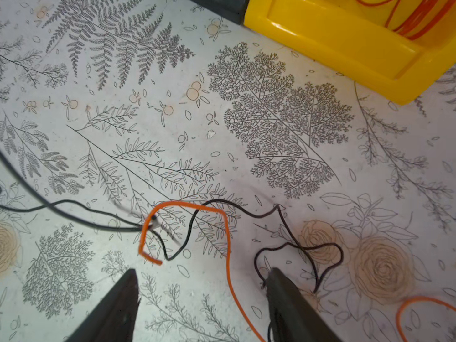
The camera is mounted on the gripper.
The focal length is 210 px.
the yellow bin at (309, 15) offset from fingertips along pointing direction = 3.8in
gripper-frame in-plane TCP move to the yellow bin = right: 2.8in, then up: 4.1in
